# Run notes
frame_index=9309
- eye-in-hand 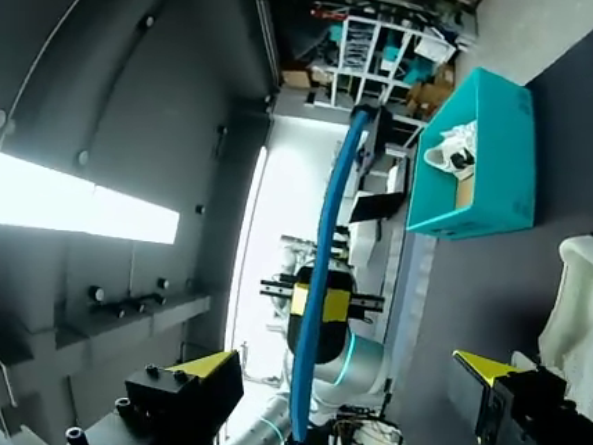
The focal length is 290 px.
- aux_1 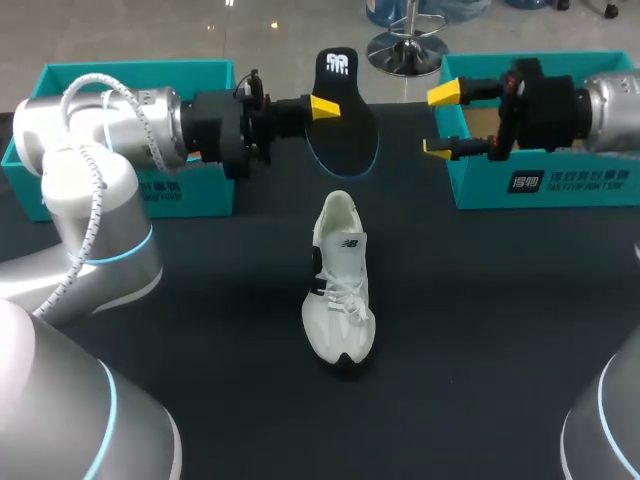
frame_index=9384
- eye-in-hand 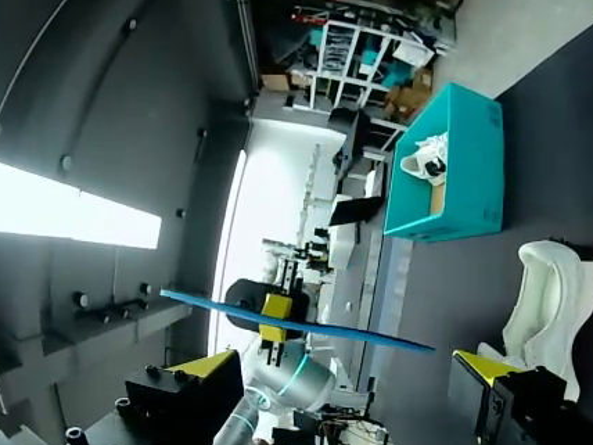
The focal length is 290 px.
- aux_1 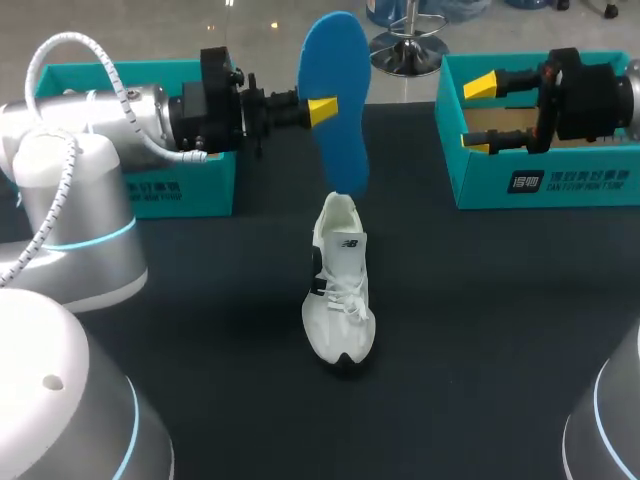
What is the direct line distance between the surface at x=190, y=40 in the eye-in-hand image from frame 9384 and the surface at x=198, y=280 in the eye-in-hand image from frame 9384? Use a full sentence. The 3D distance between the surface at x=190, y=40 in the eye-in-hand image from frame 9384 and the surface at x=198, y=280 in the eye-in-hand image from frame 9384 comes to 384.0cm.
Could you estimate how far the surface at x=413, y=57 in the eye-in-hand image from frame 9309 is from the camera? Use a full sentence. The z-distance from the camera to the surface at x=413, y=57 in the eye-in-hand image from frame 9309 is 324.4cm.
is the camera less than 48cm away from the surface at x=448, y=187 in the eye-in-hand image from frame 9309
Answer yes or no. no
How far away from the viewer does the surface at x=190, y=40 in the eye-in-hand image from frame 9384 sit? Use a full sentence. The camera is separated from the surface at x=190, y=40 in the eye-in-hand image from frame 9384 by 330.4cm.
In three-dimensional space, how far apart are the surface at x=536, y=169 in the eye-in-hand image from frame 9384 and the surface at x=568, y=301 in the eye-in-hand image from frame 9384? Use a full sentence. The surface at x=568, y=301 in the eye-in-hand image from frame 9384 lies at a distance from the surface at x=536, y=169 in the eye-in-hand image from frame 9384 of about 27.1cm.
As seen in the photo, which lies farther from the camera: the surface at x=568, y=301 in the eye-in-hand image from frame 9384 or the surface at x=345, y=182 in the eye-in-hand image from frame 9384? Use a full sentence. Of the surface at x=568, y=301 in the eye-in-hand image from frame 9384 and the surface at x=345, y=182 in the eye-in-hand image from frame 9384, the more remote from the camera is the surface at x=345, y=182 in the eye-in-hand image from frame 9384.
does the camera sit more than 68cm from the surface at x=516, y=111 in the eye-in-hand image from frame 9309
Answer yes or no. no
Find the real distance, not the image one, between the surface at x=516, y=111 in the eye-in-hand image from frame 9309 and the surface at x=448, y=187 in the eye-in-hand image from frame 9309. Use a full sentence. Measured point to point, the surface at x=516, y=111 in the eye-in-hand image from frame 9309 and the surface at x=448, y=187 in the eye-in-hand image from frame 9309 are 36.4cm apart.
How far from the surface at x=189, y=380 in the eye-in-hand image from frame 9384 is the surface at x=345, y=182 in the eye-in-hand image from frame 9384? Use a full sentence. As the crow flies, the surface at x=345, y=182 in the eye-in-hand image from frame 9384 to the surface at x=189, y=380 in the eye-in-hand image from frame 9384 is 475.1cm.
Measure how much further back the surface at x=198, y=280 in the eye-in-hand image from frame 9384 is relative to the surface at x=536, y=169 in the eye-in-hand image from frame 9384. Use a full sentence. Measured from the camera, the surface at x=198, y=280 in the eye-in-hand image from frame 9384 sits behind the surface at x=536, y=169 in the eye-in-hand image from frame 9384 by 450.7cm.
